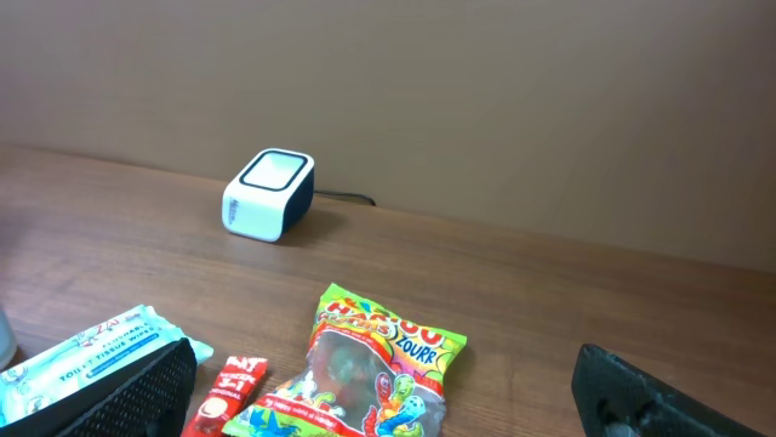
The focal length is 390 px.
open gripper how much for the white barcode scanner at pixel <268, 193>? Answer in a sentence.
To grasp the white barcode scanner at pixel <268, 193>, the gripper must open about 4.3 inches.
